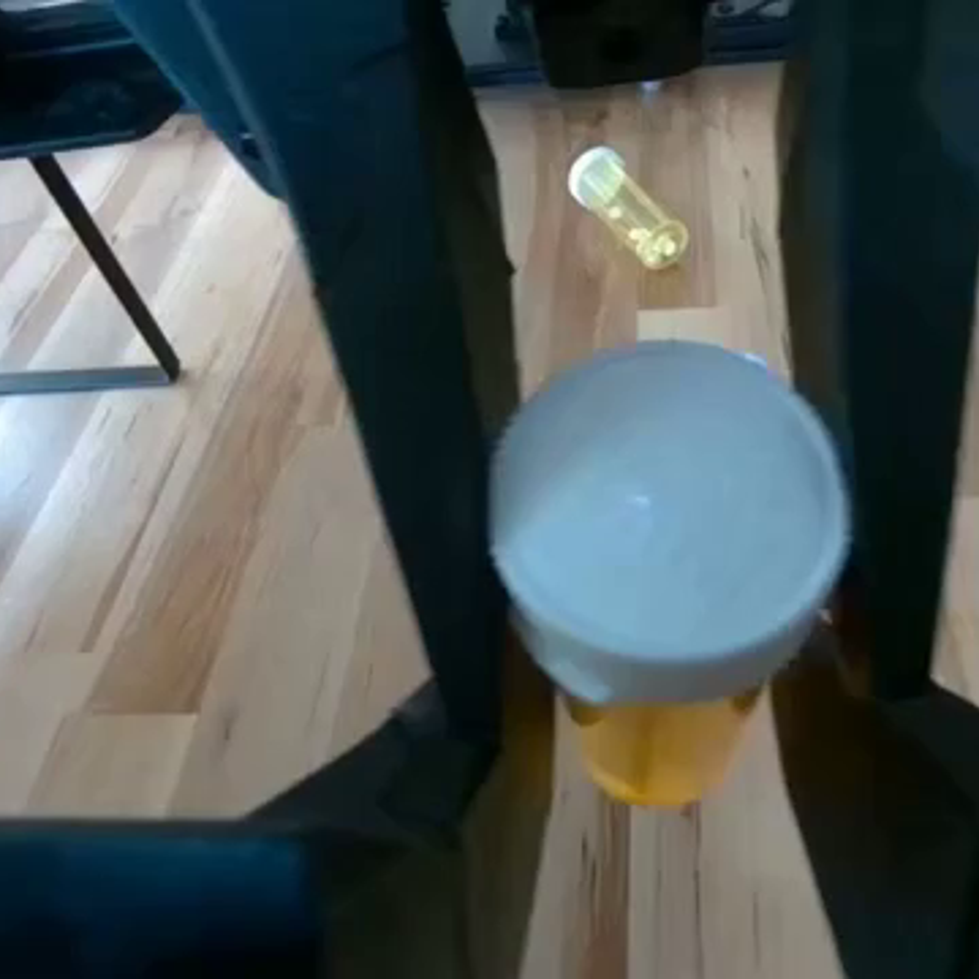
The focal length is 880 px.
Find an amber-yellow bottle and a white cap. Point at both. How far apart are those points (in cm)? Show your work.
Amber-yellow bottle: at (607, 191), depth ≈ 39.0 cm
White cap: at (667, 490), depth ≈ 6.8 cm
Gap in the image plane ≈ 13.5 cm
Depth gap = 39.0 - 6.8 = 32.2 cm
Total distance = √(gap in the image plane² + depth gap²) = √(13.5² + 32.2²) = 34.9 cm
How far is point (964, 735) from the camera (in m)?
0.072
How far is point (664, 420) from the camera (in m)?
0.071
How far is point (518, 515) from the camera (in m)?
0.069
